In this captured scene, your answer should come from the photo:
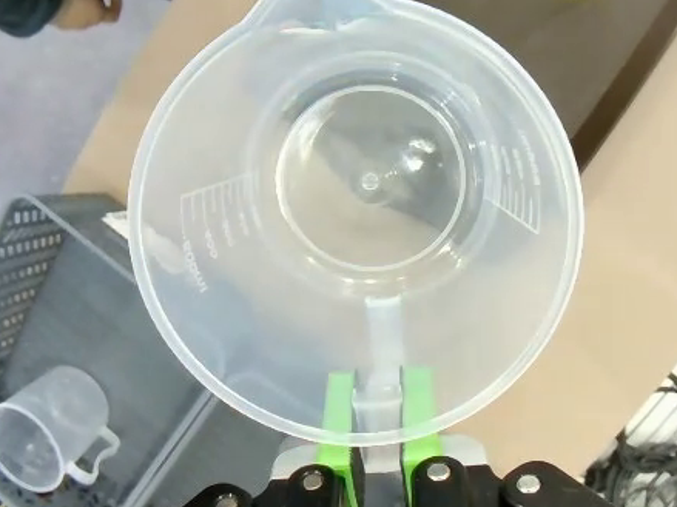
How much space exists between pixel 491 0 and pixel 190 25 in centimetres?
26.7

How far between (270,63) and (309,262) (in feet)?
0.28

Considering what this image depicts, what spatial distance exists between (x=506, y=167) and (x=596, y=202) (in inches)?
14.51

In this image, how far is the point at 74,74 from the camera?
1.42 meters

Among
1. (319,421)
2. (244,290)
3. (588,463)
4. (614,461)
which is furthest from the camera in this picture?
(614,461)

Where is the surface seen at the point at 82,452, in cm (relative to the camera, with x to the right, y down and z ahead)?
(-25.0, 19.5, 48.5)

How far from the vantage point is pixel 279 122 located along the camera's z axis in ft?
0.56

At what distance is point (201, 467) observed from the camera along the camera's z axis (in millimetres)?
554

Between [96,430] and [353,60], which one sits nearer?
[353,60]

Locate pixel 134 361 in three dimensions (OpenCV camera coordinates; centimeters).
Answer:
(-20.5, 10.9, 53.4)

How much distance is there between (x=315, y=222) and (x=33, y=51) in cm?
162.7

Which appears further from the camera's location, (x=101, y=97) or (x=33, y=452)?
(x=101, y=97)

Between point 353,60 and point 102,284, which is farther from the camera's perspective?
point 102,284

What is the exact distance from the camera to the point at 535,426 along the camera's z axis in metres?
0.51

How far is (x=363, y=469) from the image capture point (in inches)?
4.66

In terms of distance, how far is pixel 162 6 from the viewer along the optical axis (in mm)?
1358

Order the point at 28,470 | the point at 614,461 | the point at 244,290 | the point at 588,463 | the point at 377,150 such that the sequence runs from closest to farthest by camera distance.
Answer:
the point at 244,290 → the point at 377,150 → the point at 28,470 → the point at 588,463 → the point at 614,461

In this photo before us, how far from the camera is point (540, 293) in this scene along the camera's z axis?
4.48 inches

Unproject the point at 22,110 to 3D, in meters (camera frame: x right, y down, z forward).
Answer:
(-0.950, -0.433, 1.463)

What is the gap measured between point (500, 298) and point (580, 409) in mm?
441

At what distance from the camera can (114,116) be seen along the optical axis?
0.49 m

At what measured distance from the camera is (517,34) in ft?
1.44

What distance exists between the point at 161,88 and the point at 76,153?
115.4 centimetres
